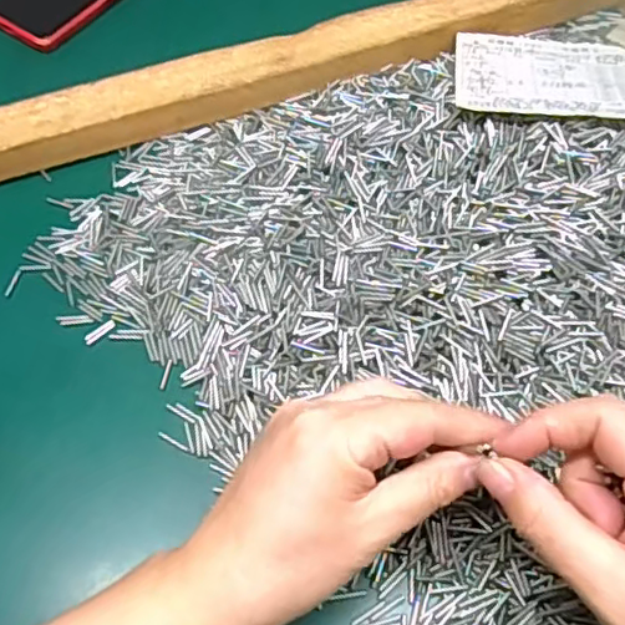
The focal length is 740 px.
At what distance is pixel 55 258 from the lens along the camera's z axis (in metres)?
0.42

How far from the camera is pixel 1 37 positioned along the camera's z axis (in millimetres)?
521

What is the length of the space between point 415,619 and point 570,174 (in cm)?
24.6

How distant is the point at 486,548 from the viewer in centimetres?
32.8

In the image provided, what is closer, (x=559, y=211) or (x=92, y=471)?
(x=92, y=471)

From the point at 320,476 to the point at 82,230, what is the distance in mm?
243

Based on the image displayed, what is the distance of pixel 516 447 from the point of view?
26.6cm

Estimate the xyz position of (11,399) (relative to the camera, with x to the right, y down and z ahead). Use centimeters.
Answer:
(-15.4, 4.4, 38.0)

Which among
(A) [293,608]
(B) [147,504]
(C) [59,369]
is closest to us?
(A) [293,608]

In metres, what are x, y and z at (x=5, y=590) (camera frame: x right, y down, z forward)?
(-0.135, 0.122, 0.330)

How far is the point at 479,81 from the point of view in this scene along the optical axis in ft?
1.43

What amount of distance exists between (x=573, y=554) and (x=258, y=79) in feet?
1.07

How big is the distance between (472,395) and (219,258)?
0.503 feet

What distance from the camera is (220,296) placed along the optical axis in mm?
392

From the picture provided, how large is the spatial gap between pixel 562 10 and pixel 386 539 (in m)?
0.39

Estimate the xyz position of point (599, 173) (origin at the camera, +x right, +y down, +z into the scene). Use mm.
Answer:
(159, -77, 408)

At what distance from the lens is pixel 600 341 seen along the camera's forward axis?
1.183ft

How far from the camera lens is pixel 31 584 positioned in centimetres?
33.2

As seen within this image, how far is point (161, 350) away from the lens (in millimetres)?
386

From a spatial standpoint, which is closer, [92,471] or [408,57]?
[92,471]

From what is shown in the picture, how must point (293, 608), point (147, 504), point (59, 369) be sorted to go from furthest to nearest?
point (59, 369) > point (147, 504) > point (293, 608)

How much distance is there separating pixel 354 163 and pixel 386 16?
119 millimetres

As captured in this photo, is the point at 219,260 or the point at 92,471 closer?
the point at 92,471
